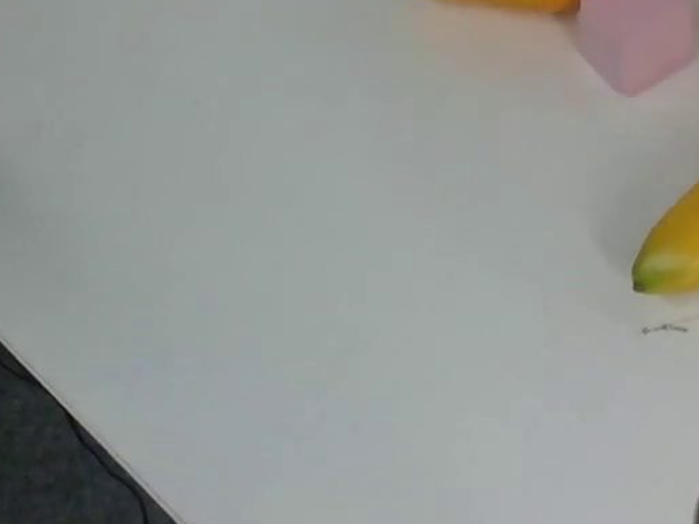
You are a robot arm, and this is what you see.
[INFO] proximity winner the spot at column 585, row 486 vs the spot at column 440, row 107: The spot at column 585, row 486.
[INFO] the spot at column 187, row 516 camera distance: 47.9 cm.
[INFO] the spot at column 308, row 213 depth value: 54.8 cm.
[INFO] range to the spot at column 431, row 192: 53.9 cm.
[INFO] depth of the spot at column 688, row 278: 46.6 cm.
[INFO] depth reading for the spot at column 115, row 354: 53.0 cm.
